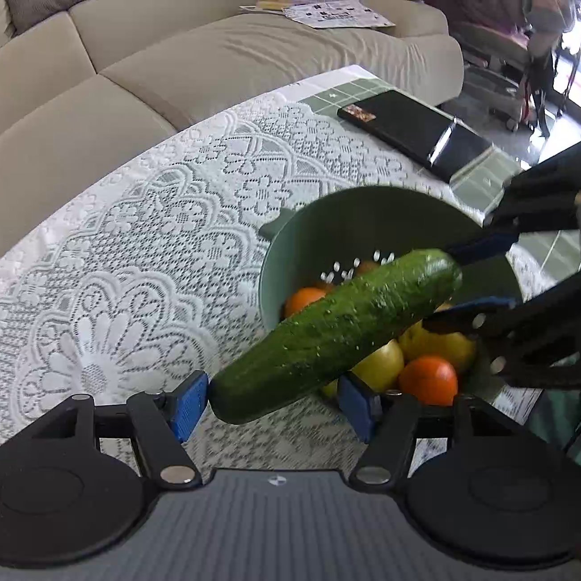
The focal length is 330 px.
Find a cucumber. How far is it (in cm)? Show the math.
Location: (332, 336)
Endpoints: (311, 303), (354, 365)
Size in pixels = sqrt((354 - 311)^2 + (365 - 303)^2) = 75 px
True size: about 3.4 cm
Distance from the camera = focal length * true size / size in pixels = 330 * 3.4 / 75 = 15.0 cm
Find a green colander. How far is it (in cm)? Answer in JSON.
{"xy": [319, 223], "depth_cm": 26.8}
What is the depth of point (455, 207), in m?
0.243
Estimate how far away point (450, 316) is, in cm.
15.4
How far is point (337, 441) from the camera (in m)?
0.243
